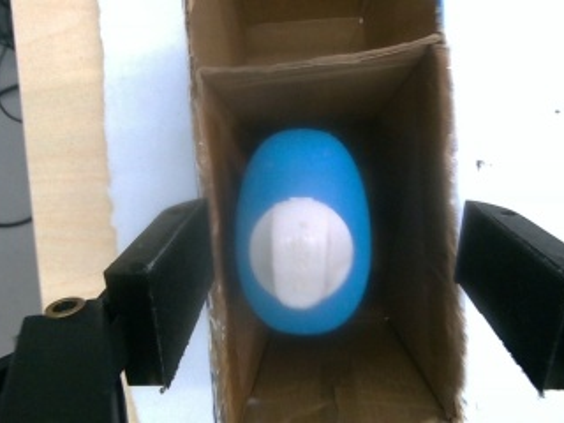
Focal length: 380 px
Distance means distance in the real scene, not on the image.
How far is the point at 515,83 away from the point at 427,367? Tell me briefly.
=> About 245 mm, straight-line.
Measure the straight-line distance from the point at 27,249 to the point at 328,32. Tell me briefly.
=> Close to 1066 mm.
Identify the one closer to the camera: the point at 515,83 or the point at 27,249. Answer in a sentence.
=> That would be the point at 515,83.
Find the distance between the point at 7,55 and the point at 531,164. Tell me briefly.
=> Best guess: 1252 mm.
